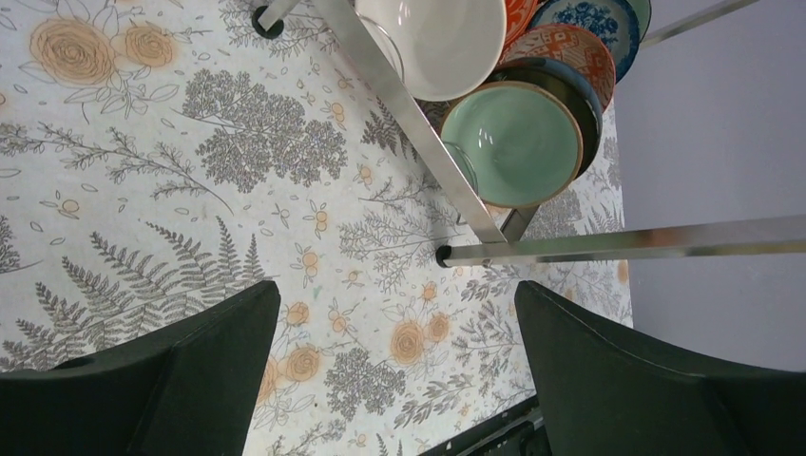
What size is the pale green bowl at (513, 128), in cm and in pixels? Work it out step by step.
Physical span ≈ 11.5 cm
Opposite edges: (481, 87), (552, 197)
Span in the image = √((552 - 481)² + (197 - 87)²) = 131 px
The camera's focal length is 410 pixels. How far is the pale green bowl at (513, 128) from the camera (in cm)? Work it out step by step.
Distance from the camera = focal length × physical span / span in the image = 410 × 11.5 / 131 = 36.0 cm
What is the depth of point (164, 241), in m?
0.267
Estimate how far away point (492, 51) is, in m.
0.292
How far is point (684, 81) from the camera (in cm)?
67.0
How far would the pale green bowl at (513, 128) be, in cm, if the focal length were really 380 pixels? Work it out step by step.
Distance from the camera = focal length × physical span / span in the image = 380 × 11.5 / 131 = 33.4 cm
